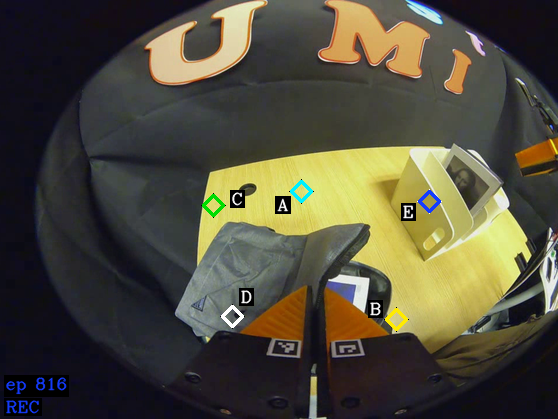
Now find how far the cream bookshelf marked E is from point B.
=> 308 mm
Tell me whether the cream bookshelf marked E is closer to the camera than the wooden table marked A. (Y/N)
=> Y
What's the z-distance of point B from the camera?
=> 274 mm
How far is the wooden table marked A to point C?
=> 281 mm
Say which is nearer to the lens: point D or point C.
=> point D
